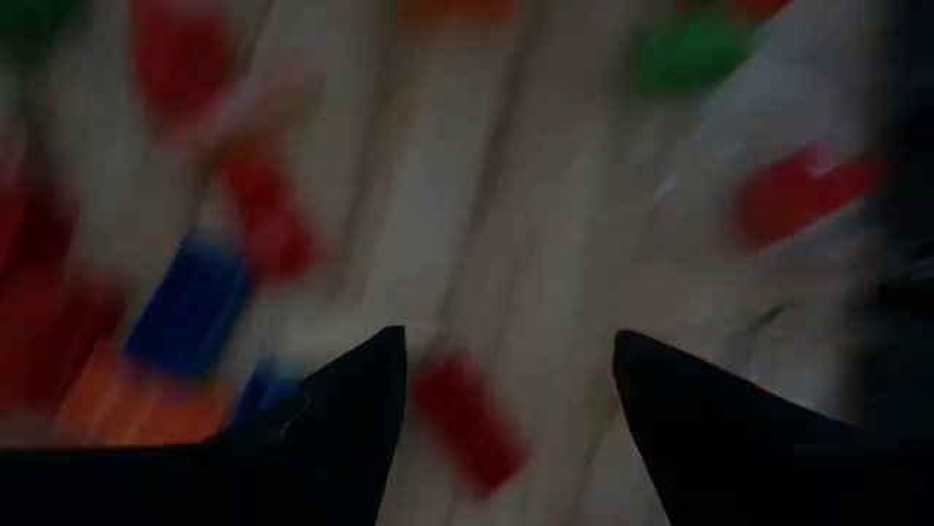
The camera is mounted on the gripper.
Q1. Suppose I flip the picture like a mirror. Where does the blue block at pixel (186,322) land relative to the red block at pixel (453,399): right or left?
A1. right

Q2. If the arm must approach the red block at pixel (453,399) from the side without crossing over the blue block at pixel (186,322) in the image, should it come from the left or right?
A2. right

